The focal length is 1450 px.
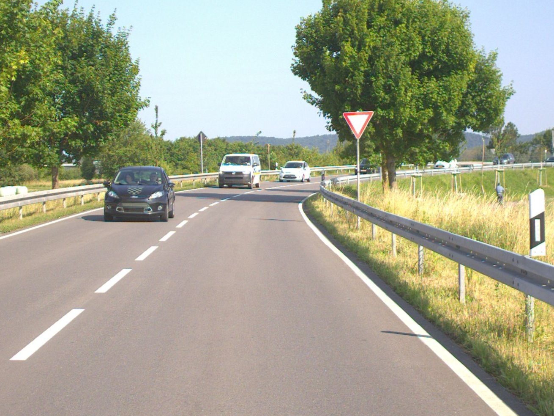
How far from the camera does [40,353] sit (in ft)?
37.9

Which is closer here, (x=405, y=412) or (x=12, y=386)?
(x=405, y=412)

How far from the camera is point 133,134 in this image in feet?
199

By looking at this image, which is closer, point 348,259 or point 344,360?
point 344,360

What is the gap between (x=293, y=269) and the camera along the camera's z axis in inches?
823

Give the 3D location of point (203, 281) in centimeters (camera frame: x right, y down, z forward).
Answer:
(-96, 94, 1872)

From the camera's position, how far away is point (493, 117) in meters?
58.4

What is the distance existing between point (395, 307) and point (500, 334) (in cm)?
313

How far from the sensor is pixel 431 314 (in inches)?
590

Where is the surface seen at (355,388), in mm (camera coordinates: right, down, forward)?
(536, 1220, 9908)

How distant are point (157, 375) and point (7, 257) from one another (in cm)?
1288

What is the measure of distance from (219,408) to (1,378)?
77.2 inches

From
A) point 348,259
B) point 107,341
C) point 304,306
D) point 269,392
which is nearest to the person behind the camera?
point 269,392

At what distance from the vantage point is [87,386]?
986 centimetres

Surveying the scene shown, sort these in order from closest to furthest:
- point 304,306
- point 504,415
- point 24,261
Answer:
1. point 504,415
2. point 304,306
3. point 24,261

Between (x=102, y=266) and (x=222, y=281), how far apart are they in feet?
10.4

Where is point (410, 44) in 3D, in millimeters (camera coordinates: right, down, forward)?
(5143, -6230, 55528)

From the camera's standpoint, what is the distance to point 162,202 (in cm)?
3864

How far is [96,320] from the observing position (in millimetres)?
13970

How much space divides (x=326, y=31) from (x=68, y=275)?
41258mm

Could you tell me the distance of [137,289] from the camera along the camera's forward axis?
56.8 feet

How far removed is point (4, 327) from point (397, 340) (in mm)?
3612

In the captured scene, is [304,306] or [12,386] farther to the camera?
[304,306]
